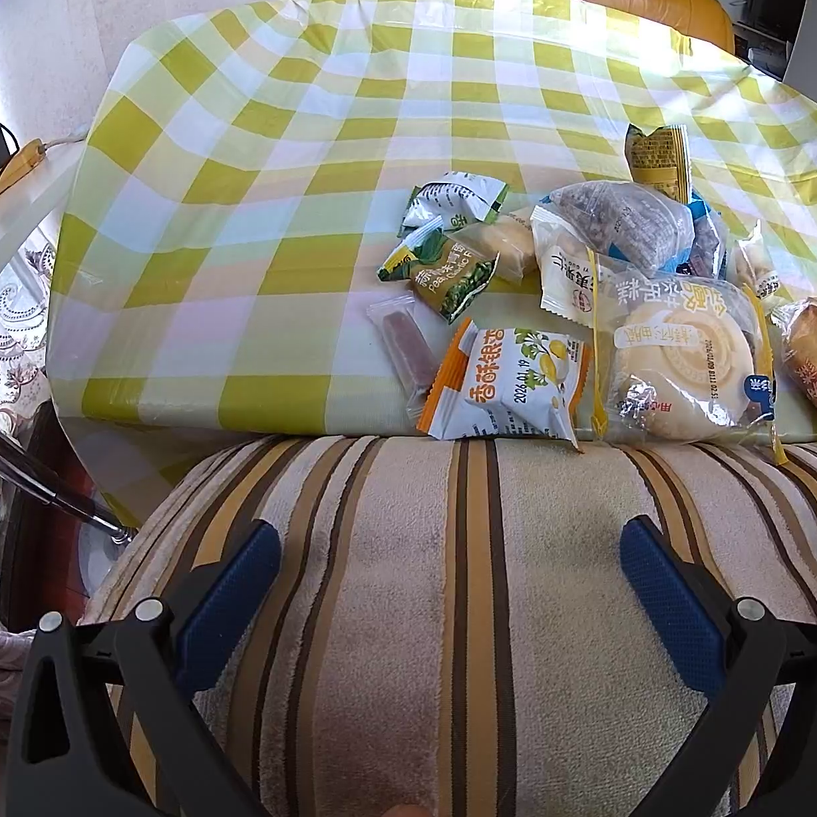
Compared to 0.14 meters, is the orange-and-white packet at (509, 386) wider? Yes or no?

no

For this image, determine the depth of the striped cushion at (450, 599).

0.096 meters

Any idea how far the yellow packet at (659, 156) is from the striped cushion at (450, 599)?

0.240 meters

